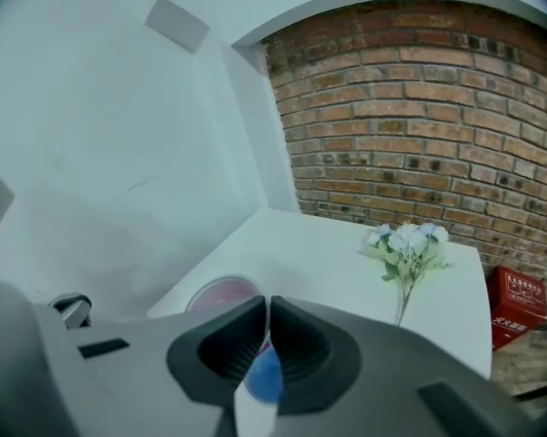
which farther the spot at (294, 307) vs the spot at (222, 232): the spot at (222, 232)
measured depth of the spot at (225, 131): 55.5 centimeters
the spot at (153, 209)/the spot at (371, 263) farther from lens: the spot at (153, 209)
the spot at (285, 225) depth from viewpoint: 55.6 centimeters
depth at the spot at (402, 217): 53.9 centimeters
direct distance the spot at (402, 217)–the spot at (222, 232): 78.4 centimeters
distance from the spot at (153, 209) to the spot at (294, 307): 55.1 centimeters
